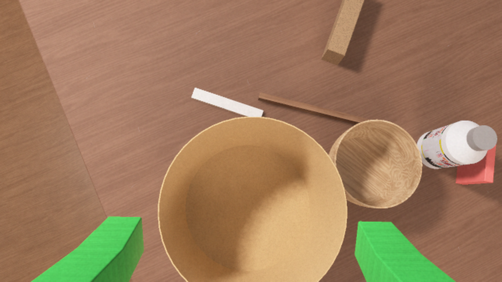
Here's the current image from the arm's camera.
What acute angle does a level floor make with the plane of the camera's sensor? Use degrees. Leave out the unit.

9

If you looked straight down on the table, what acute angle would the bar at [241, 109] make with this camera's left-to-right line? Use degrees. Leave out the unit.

18

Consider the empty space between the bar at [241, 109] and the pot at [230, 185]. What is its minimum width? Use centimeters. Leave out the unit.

4

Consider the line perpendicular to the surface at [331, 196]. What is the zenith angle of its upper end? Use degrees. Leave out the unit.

87

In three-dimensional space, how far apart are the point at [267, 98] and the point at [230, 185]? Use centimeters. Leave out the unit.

14

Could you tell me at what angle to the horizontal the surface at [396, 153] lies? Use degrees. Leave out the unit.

78

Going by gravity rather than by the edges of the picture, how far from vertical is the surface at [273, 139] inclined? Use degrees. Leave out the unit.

6

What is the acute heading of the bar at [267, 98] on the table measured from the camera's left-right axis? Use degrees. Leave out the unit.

14

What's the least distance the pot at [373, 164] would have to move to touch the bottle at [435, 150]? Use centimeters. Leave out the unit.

4

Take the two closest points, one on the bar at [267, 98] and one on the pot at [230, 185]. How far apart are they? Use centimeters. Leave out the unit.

6

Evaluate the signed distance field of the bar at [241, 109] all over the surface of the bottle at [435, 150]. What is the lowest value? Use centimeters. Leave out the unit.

23

